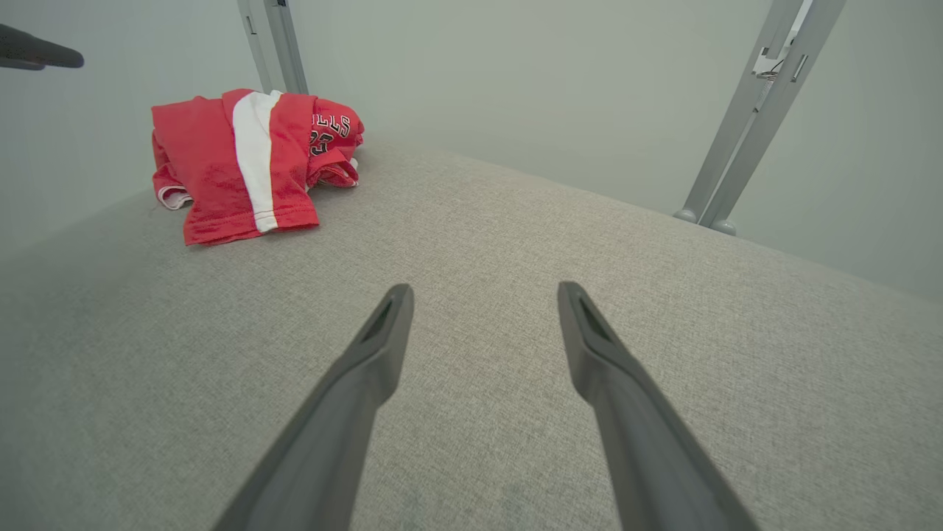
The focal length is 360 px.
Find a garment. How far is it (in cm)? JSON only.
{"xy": [247, 150], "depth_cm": 31.7}
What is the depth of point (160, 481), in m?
0.19
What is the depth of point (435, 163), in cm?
46.6
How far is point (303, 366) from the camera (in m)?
0.23
